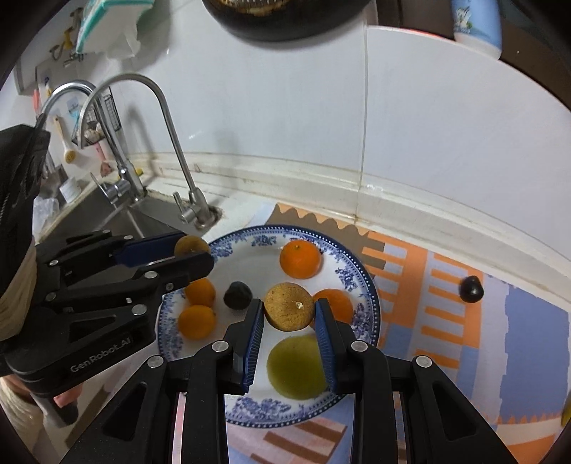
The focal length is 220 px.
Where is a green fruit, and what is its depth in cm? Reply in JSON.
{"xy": [296, 367], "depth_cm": 12.7}
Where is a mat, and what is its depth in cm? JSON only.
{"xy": [445, 309], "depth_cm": 17.9}
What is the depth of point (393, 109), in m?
0.18
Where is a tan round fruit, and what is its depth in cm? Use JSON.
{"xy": [288, 311], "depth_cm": 10.9}
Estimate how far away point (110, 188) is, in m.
0.36
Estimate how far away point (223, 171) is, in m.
0.36
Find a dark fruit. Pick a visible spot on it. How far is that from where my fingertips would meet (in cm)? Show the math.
Where the fingertips would meet: pixel (290, 306), depth ≈ 12.9 cm
Dark fruit: pixel (238, 294), depth ≈ 19.5 cm
Forward = object depth - fingertip depth = 19.5 - 12.9 = 6.6 cm
Right of the fingertips ≈ -4.7 cm
Down from the fingertips ≈ 0.9 cm
Distance = √(forward² + right² + down²) = √(6.6² + (-4.7)² + 0.9²) = 8.2 cm
